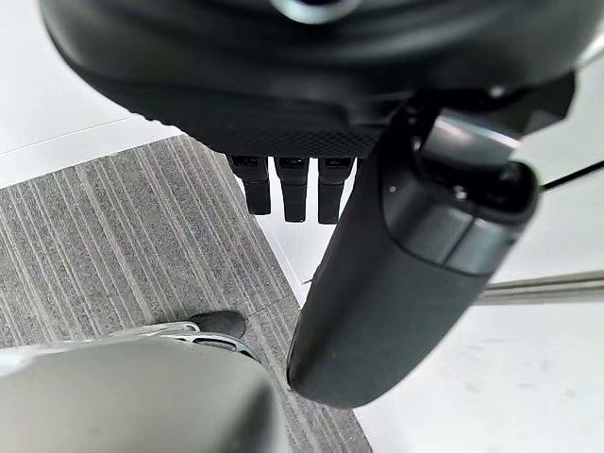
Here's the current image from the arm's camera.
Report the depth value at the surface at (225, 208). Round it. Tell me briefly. Looking through the camera, the surface at (225, 208) is about 0.65 m away.
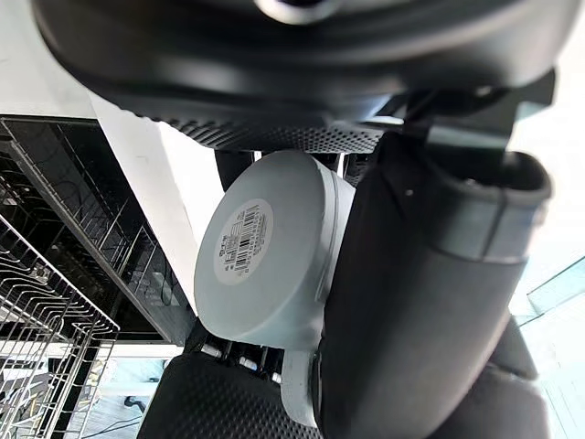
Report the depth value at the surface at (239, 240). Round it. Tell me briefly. Looking through the camera, the surface at (239, 240) is about 0.09 m away.
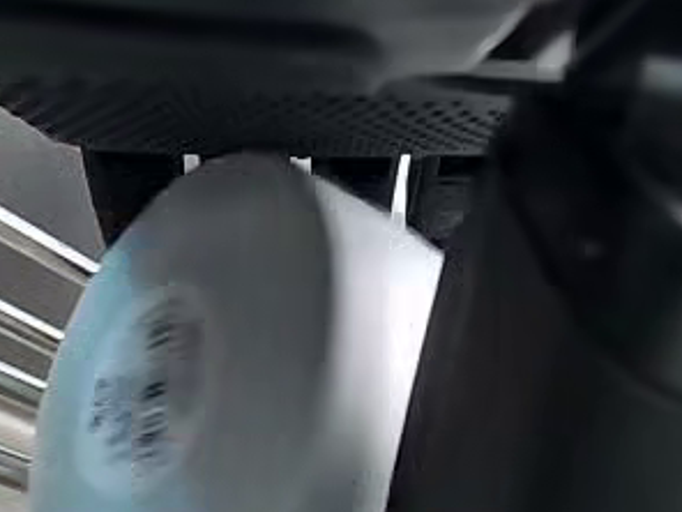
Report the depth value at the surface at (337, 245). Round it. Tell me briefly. Looking through the camera, the surface at (337, 245) is about 0.08 m away.
